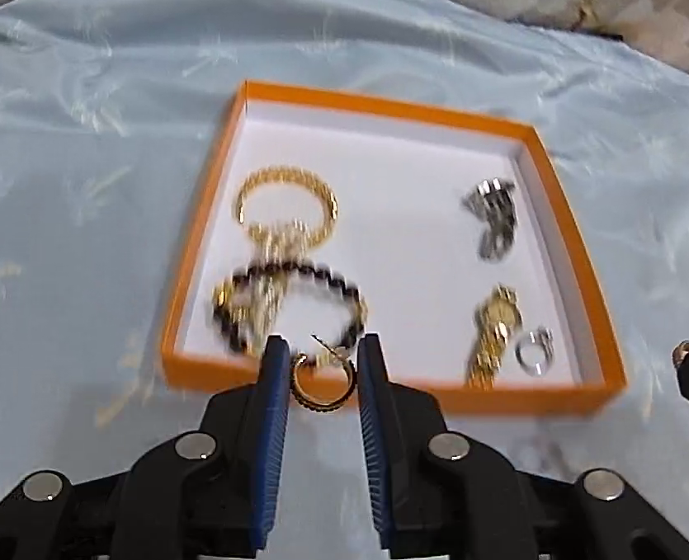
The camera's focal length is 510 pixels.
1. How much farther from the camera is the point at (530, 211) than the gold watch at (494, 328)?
6.7 cm.
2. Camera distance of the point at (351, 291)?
24.5 cm.
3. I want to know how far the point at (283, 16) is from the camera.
32.4 cm.
